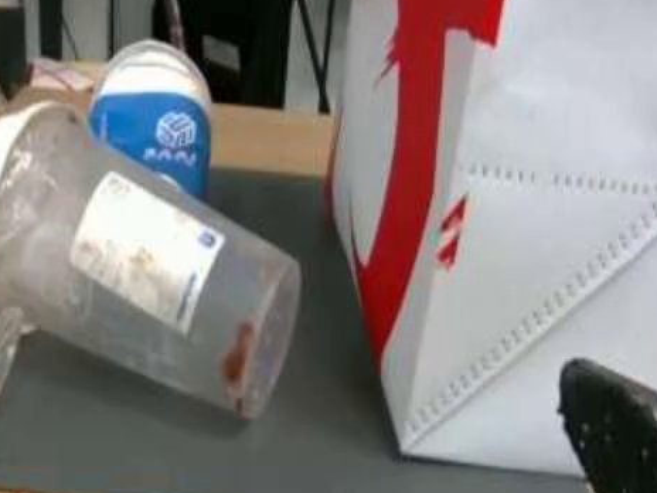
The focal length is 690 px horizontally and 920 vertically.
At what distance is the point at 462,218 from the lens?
27.5 centimetres

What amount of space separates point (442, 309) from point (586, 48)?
86 millimetres

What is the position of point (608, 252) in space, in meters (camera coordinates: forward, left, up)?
(0.284, -0.105, -0.003)

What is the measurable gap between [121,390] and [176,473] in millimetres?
60

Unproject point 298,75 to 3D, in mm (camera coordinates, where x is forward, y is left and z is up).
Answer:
(2725, 129, 490)

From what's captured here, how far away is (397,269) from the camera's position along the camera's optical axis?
0.32 m

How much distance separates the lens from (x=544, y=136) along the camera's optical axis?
27.2 centimetres

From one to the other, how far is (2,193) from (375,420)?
187 millimetres

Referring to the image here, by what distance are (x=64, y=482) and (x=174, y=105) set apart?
0.28 meters

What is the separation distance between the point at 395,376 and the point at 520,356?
0.171 feet

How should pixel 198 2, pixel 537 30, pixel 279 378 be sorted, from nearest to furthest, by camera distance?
pixel 537 30 → pixel 279 378 → pixel 198 2

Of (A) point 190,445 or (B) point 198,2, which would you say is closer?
(A) point 190,445

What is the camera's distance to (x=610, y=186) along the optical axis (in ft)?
0.91

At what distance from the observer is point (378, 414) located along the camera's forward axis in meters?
0.32

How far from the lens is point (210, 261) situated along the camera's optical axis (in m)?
0.29

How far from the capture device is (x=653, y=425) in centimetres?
10.5

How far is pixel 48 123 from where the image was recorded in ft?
1.03

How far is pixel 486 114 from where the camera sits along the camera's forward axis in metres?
0.27

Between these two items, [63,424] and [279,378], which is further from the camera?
[279,378]

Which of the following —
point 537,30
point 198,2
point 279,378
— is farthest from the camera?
point 198,2

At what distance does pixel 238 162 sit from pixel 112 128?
19.2 centimetres

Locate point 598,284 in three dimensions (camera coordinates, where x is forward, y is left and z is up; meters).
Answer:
(0.287, -0.103, -0.012)
